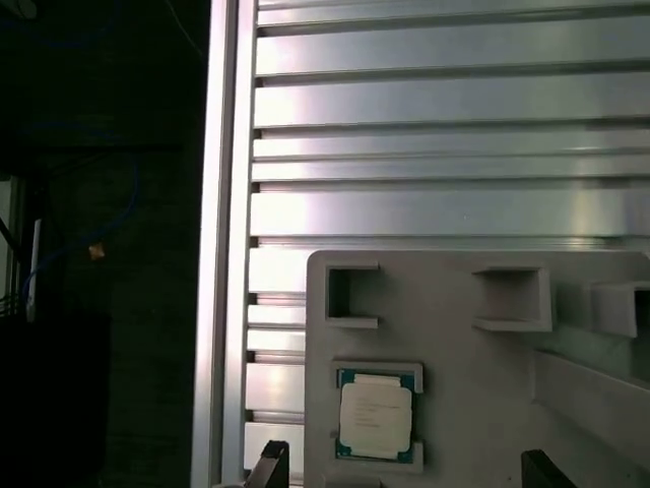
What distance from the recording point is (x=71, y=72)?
4.107 ft

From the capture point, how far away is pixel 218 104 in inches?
11.50

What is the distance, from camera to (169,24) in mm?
1241

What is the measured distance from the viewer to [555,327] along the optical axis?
267 millimetres

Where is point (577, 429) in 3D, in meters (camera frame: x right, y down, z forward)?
(0.167, 0.119, 0.264)

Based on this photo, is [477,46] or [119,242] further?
[119,242]

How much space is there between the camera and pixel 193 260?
1.198 m

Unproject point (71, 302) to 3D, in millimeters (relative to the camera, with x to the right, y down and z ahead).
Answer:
(-770, 159, 1208)

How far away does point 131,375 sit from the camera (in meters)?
1.190

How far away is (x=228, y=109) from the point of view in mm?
294

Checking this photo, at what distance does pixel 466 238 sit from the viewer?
10.80 inches

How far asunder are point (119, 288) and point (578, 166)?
1.234 metres

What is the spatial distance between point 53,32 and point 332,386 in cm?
154.0

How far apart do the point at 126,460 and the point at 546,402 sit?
1.300m

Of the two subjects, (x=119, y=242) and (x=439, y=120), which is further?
(x=119, y=242)

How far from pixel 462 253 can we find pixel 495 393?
9.6 cm

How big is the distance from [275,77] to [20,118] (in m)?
1.365

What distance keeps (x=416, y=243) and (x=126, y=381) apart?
1195mm

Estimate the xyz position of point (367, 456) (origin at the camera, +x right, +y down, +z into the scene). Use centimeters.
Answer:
(2.8, 13.7, 26.6)

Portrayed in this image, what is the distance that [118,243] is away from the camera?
1209 mm

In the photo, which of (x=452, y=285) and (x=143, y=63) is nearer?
(x=452, y=285)
